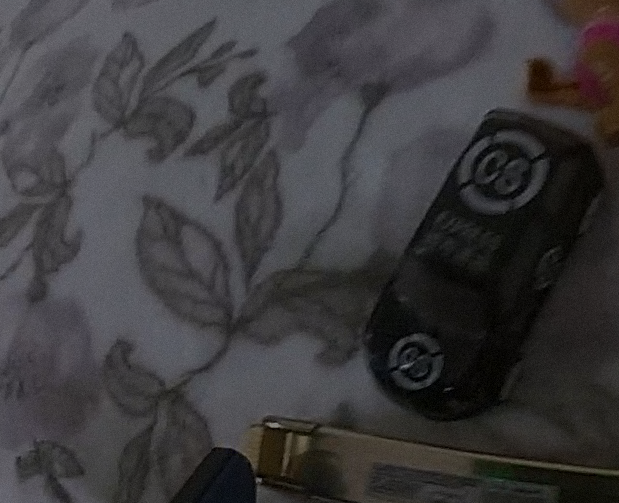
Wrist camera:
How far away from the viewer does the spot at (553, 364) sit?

4.9 inches.

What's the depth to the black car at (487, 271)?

4.4 inches.

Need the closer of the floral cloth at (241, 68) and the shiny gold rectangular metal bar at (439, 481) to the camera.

The shiny gold rectangular metal bar.

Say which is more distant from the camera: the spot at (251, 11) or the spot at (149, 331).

The spot at (251, 11).

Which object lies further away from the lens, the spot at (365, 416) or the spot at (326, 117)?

The spot at (326, 117).

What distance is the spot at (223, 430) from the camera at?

6.1 inches.

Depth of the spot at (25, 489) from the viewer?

7.1 inches.

